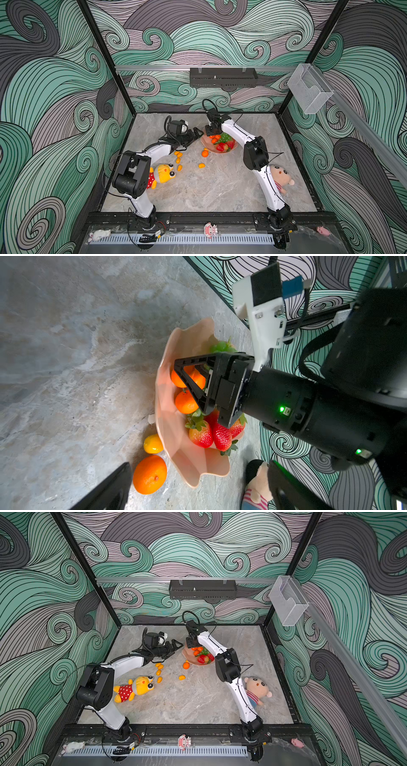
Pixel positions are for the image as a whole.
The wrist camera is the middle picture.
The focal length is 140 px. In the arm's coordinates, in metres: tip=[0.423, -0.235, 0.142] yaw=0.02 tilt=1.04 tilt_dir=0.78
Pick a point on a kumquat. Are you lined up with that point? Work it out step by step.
Kumquat: pixel (153, 443)
Spot straight below the gripper: (114, 443)
Offset right in the picture ≈ 0.045 m
Offset up in the picture ≈ -0.005 m
Picture right, in the arm's axes = (cos(yaw), sin(yaw)) = (cos(0.02), sin(0.02)) = (1.000, 0.020)
Picture up, in the arm's axes = (-sin(yaw), cos(yaw)) = (-0.020, 1.000)
Move = offset right × picture right + offset up × picture up = 0.045 × (1.000, 0.020) + (-0.005) × (-0.020, 1.000) = (0.045, -0.004) m
Goal = tip + move = (0.423, -0.235) + (0.045, -0.004) = (0.468, -0.239) m
Length of the move = √(0.045² + (-0.004)²) = 0.045 m
Lined up (within 0.02 m)? 0.045 ≥ 0.02, so no
